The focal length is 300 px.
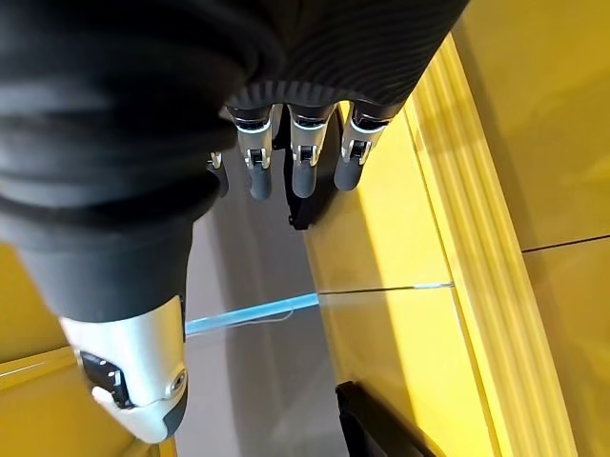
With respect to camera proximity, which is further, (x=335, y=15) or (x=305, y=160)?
(x=305, y=160)

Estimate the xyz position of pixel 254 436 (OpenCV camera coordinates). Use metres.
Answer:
(-0.094, 0.508, 0.795)

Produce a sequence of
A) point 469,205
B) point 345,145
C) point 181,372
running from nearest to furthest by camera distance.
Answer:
point 181,372
point 345,145
point 469,205

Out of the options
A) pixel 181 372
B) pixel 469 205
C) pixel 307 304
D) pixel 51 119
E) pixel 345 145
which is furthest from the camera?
pixel 307 304

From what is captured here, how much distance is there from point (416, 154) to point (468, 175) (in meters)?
0.035

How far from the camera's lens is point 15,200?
4.7cm

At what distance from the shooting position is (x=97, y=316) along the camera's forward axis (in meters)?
0.063

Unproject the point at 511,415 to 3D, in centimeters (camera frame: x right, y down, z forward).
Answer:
(12.7, 9.9, 17.3)

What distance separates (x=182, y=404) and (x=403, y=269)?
0.686 feet

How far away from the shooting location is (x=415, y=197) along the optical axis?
0.216 metres

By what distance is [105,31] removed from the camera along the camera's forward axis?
3.8 cm

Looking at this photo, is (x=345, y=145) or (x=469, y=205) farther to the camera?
(x=469, y=205)

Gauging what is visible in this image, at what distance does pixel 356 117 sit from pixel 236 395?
2.747ft

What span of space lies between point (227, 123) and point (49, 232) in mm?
36

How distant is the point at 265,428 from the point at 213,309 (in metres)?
0.341

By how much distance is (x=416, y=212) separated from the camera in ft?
0.711

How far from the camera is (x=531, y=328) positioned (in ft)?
0.589

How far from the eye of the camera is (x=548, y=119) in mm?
386

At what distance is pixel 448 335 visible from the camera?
207mm

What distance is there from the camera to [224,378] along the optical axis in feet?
2.663

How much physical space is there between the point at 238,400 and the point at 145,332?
2.763 feet

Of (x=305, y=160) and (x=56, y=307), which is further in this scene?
(x=305, y=160)

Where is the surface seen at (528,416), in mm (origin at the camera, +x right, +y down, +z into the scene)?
(137, 100, 172)
